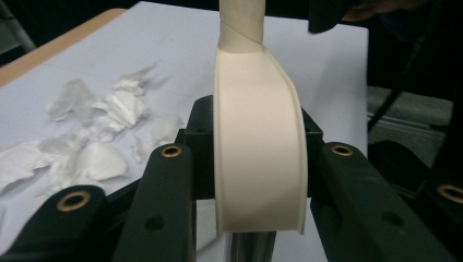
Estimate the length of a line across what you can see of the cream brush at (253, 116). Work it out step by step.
True size ≈ 2.8 cm
Edges: (213, 117), (301, 116)
Size in pixels = √((301 − 213)² + (117 − 116)²) = 88 px
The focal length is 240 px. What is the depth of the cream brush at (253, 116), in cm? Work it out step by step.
Depth = focal length × true size ÷ size in pixels = 240 × 2.8 ÷ 88 = 7.6 cm
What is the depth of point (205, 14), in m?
0.52
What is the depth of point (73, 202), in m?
0.06
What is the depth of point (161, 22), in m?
0.49
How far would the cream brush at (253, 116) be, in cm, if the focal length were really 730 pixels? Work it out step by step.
Depth = focal length × true size ÷ size in pixels = 730 × 2.8 ÷ 88 = 23.2 cm
